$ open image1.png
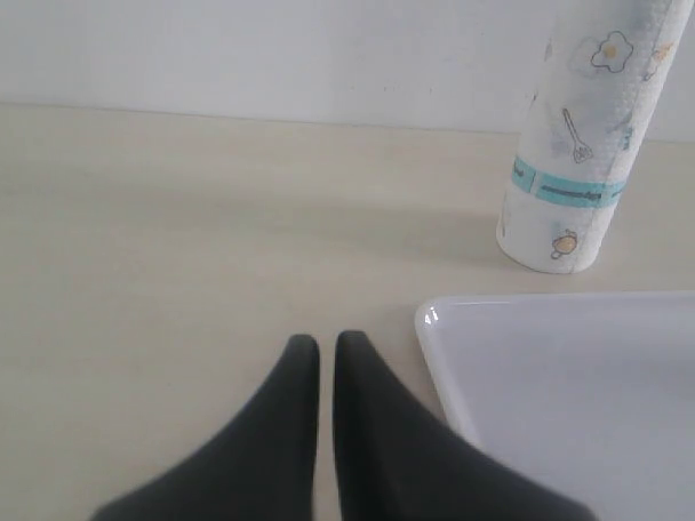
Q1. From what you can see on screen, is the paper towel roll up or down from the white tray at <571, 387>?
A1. Up

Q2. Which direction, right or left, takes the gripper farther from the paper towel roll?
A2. Left

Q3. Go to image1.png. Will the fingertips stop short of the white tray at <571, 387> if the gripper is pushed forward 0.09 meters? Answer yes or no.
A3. Yes

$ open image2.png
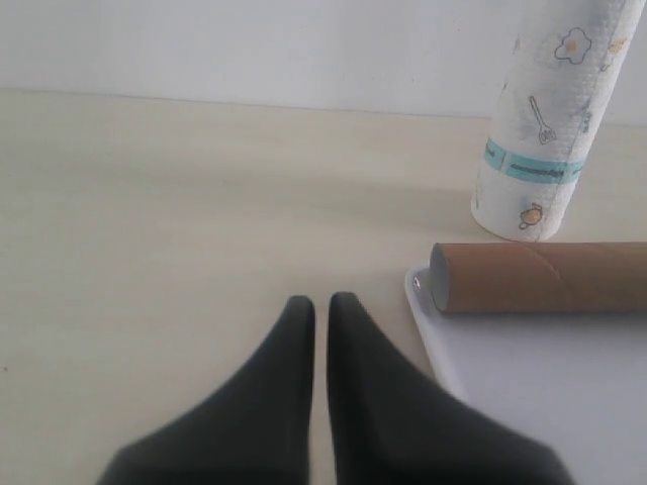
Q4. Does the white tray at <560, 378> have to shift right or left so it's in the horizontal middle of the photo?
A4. Left

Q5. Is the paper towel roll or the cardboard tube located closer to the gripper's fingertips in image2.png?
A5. The cardboard tube

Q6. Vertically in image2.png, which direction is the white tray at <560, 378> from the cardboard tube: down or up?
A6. Down

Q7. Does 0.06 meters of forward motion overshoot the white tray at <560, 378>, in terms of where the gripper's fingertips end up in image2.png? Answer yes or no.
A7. No

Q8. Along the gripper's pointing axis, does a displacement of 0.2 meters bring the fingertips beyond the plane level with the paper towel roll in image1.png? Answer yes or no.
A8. No

